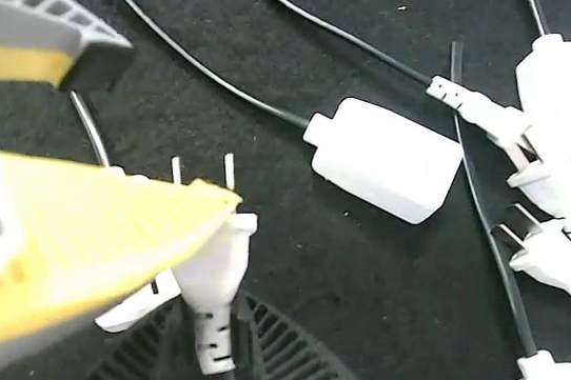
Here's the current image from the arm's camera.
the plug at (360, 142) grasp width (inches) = 1.3
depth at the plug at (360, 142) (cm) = 17.6
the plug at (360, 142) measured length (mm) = 57
